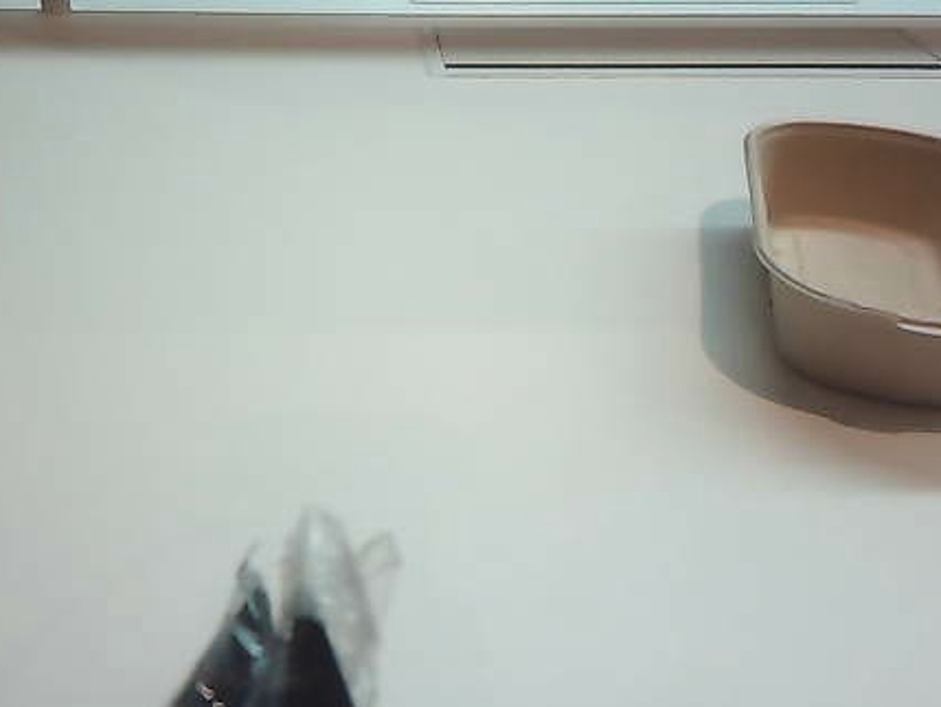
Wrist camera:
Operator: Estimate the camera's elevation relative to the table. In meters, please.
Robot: 0.239
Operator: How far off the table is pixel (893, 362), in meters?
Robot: 0.025
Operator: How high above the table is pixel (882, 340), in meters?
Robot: 0.037
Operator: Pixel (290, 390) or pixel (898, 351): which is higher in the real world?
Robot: pixel (898, 351)
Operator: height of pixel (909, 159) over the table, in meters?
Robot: 0.038
